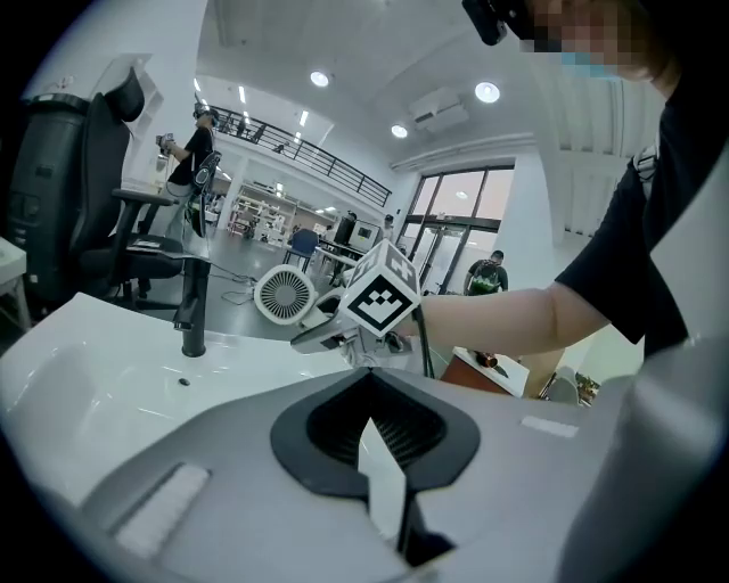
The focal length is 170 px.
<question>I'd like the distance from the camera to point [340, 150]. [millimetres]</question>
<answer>Approx. 4576 millimetres.</answer>
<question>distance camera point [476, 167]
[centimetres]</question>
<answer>Approx. 374.0 centimetres.</answer>
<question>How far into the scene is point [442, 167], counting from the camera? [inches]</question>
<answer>Approx. 173.9 inches.</answer>
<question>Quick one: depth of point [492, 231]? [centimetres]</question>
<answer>Approx. 333.8 centimetres.</answer>
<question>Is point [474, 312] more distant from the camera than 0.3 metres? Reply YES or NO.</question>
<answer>NO.</answer>
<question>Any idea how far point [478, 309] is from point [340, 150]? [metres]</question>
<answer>Approx. 6.188 metres.</answer>
